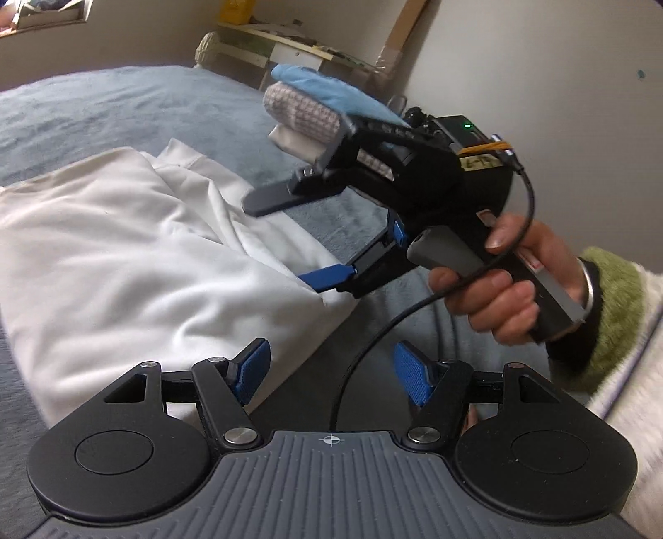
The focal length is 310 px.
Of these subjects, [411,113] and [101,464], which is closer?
[101,464]

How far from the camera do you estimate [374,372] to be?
24.4cm

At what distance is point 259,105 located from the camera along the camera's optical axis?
24.79 inches

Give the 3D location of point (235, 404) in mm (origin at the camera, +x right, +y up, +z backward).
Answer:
(-26, -36, -74)

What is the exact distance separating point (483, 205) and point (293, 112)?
38.5cm

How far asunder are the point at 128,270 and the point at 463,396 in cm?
20.7

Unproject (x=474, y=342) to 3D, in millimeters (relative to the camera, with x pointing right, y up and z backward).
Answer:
(156, -79, -309)

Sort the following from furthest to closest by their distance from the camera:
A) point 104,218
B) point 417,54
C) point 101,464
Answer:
point 417,54
point 104,218
point 101,464

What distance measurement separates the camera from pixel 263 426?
17.9 centimetres

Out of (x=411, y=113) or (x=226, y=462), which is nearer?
(x=226, y=462)

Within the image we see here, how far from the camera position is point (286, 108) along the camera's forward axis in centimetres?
45.7

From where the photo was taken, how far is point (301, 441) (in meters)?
0.060

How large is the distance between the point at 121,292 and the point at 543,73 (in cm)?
175.1

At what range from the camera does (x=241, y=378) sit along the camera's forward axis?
0.325 feet

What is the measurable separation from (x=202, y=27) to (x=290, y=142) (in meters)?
1.356

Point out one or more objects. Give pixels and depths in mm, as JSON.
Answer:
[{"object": "shelf", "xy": [286, 42], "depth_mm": 1065}, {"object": "white garment", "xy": [137, 257], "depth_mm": 187}]

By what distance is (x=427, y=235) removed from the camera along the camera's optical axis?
0.609 feet

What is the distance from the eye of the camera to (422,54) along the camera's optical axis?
49.13 inches
